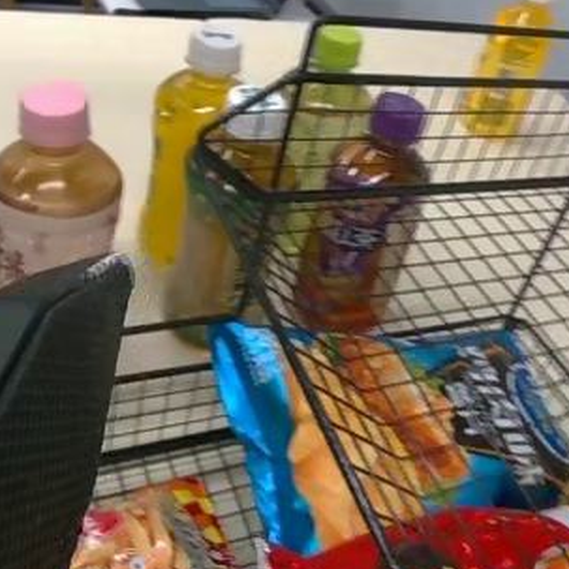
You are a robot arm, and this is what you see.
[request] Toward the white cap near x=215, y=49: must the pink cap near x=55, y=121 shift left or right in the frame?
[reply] right
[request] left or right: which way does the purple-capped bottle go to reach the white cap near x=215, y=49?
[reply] left
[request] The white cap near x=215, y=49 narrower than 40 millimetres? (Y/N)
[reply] Y
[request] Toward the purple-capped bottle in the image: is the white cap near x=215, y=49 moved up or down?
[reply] down
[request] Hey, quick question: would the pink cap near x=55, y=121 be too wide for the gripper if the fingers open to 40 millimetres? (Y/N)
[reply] N
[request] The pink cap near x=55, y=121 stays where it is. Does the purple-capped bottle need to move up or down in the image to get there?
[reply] up
